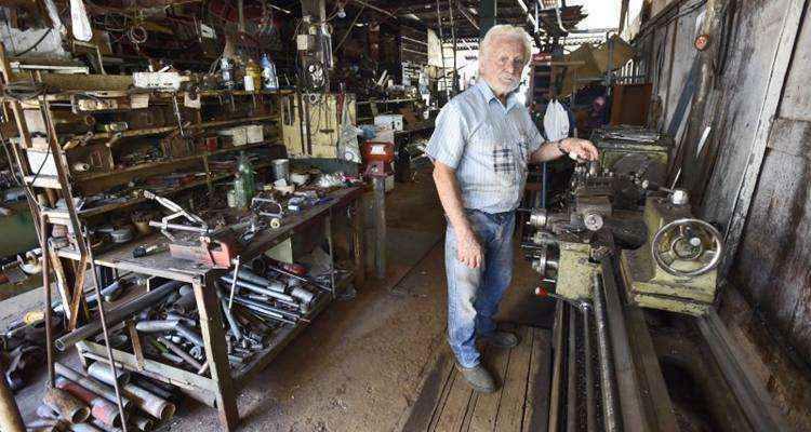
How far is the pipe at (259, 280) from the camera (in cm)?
236.6
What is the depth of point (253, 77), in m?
2.81
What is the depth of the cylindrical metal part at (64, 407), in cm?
174.3
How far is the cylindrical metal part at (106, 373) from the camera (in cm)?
188.4
